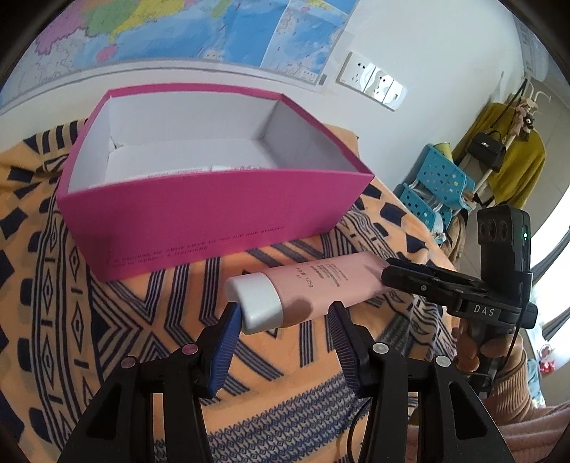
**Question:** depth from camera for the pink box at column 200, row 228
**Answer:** About 158 mm

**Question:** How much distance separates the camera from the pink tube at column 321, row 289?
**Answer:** About 145 mm

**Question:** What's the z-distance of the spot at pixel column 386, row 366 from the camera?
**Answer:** About 64 mm

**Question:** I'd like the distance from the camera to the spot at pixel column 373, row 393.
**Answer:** About 62 mm

